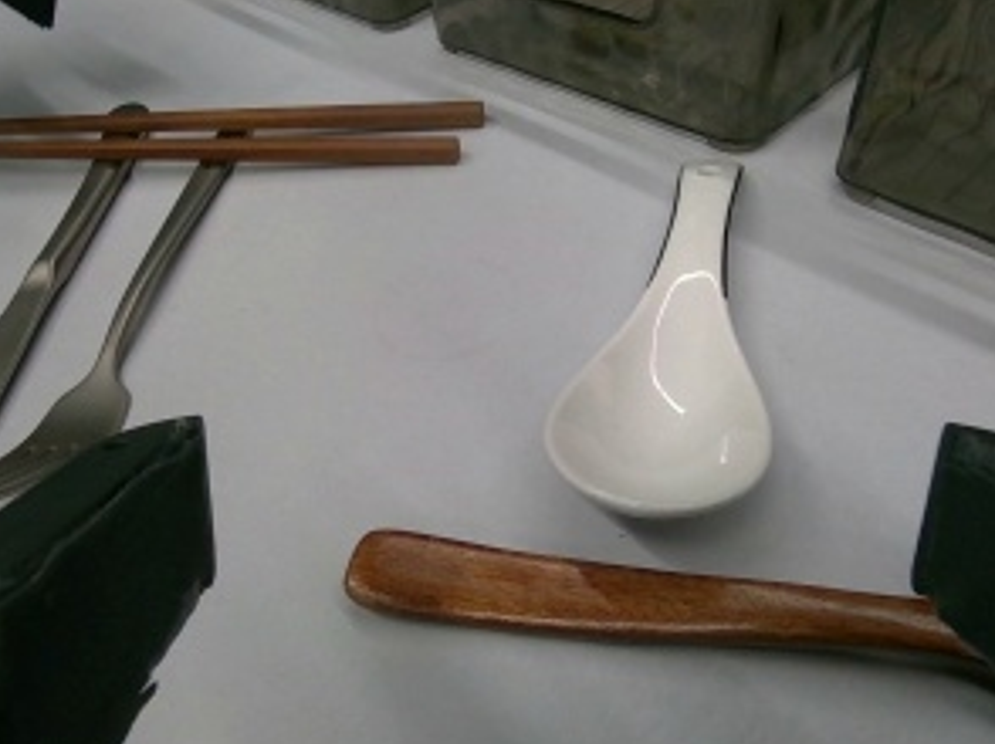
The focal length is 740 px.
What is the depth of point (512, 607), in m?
0.13
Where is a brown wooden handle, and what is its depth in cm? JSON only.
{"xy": [421, 576], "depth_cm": 13.9}
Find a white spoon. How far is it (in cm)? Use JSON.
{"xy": [658, 427], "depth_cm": 14.6}
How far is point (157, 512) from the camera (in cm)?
7.5
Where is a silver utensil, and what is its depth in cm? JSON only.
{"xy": [86, 417], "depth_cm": 18.6}
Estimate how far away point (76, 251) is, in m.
0.24
